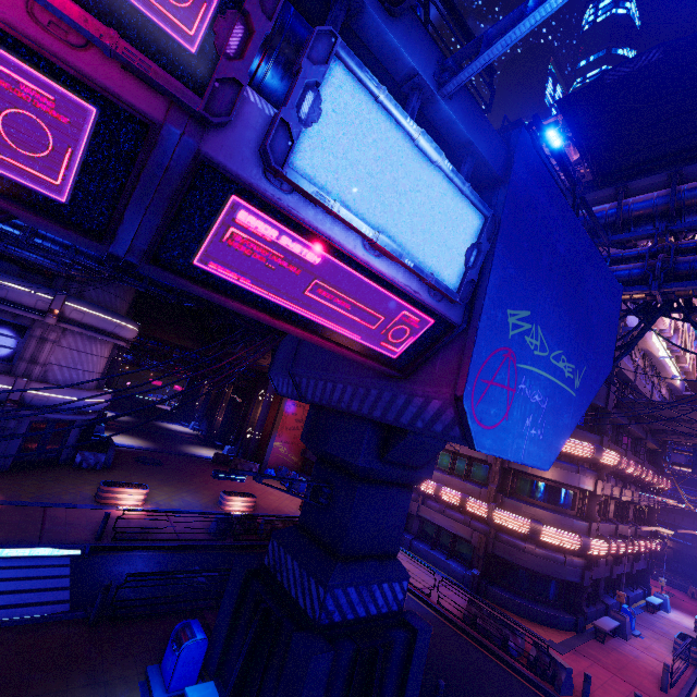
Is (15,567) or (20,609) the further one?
(15,567)

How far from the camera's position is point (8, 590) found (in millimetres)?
10211

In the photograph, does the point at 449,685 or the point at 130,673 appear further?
the point at 449,685

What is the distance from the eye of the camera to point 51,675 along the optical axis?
785 cm

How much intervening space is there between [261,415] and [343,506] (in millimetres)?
27448

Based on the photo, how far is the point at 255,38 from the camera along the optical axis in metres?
3.21

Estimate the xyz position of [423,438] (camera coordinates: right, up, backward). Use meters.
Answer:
(1.86, -2.24, -8.67)

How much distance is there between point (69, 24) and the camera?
2598 millimetres

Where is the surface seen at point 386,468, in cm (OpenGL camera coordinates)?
(95, -305, -883)

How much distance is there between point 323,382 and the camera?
915 cm

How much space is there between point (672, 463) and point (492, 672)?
3292 cm

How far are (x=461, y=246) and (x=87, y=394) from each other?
2212cm

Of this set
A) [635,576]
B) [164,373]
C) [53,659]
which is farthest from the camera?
[164,373]

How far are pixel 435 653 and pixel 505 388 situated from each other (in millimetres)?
12425

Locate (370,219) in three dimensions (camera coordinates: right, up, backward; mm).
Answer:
(282, 1630, -4402)

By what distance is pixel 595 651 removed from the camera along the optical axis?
16328 millimetres

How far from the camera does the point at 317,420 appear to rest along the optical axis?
1002cm

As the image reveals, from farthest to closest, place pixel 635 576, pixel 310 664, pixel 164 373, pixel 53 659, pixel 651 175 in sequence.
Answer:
1. pixel 164 373
2. pixel 635 576
3. pixel 651 175
4. pixel 53 659
5. pixel 310 664

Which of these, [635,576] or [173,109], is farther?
[635,576]

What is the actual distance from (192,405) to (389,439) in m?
52.1

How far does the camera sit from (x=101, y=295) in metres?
20.1

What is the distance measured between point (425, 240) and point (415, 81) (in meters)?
2.36

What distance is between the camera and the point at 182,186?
3.58 m
